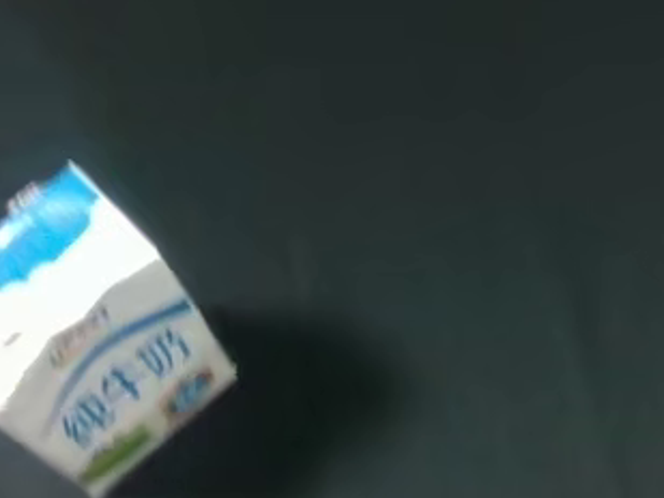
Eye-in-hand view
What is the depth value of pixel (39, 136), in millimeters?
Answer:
524 mm.
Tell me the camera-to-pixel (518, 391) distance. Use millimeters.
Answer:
461 mm.
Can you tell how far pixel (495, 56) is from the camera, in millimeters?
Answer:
522 mm.
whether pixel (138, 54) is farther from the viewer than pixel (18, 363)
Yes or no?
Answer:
Yes.
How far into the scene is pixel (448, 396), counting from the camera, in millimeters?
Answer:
463 mm.
